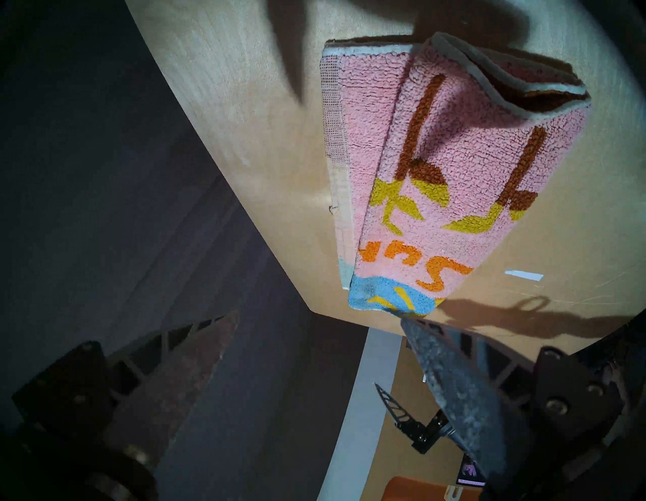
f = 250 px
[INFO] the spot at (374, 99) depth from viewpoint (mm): 147
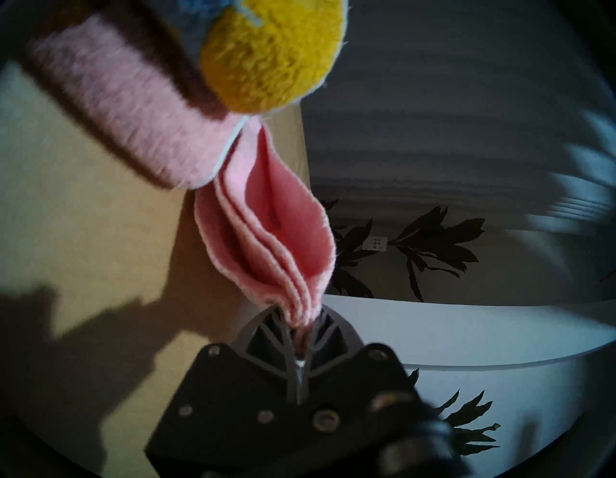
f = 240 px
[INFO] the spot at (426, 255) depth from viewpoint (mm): 1181
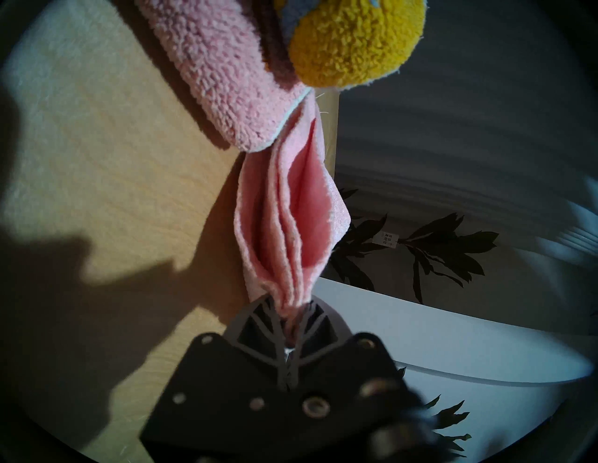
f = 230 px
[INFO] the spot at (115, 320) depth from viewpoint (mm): 69
